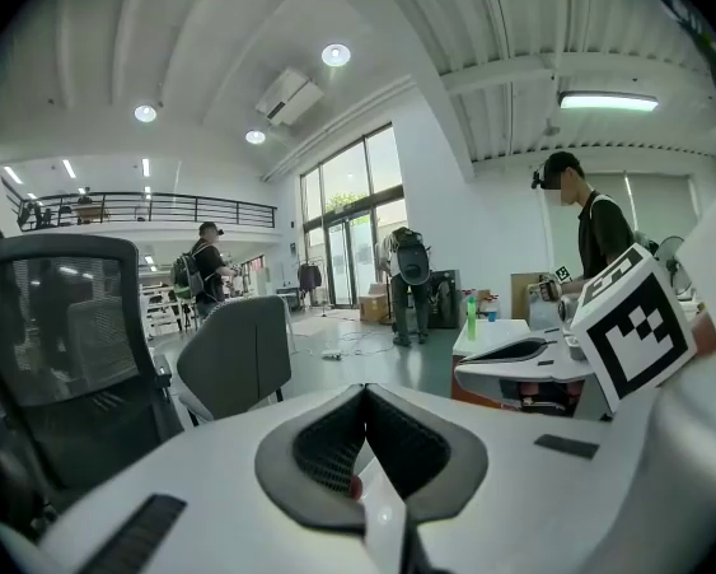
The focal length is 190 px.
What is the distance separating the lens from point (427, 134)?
3.094 m

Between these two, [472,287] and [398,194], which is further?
[398,194]

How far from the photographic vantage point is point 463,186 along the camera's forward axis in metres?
2.966

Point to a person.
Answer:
[590,225]

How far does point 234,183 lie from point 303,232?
2.426 metres

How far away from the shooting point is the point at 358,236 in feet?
15.140

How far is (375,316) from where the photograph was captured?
344.2 centimetres

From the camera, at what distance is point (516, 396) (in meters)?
0.103

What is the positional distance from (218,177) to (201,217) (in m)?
1.175

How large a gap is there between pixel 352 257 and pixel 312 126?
11.671 feet

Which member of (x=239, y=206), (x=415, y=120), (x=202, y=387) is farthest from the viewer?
(x=239, y=206)

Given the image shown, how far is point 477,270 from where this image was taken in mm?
3006

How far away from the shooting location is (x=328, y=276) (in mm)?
5098

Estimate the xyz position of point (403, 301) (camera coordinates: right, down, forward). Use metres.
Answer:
(0.537, 0.163, 2.204)

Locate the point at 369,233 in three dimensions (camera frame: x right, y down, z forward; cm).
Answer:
(27.0, -126.7, 444.1)

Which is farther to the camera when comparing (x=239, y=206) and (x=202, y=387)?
(x=239, y=206)

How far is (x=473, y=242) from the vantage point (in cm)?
300.1

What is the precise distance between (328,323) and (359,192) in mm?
3151
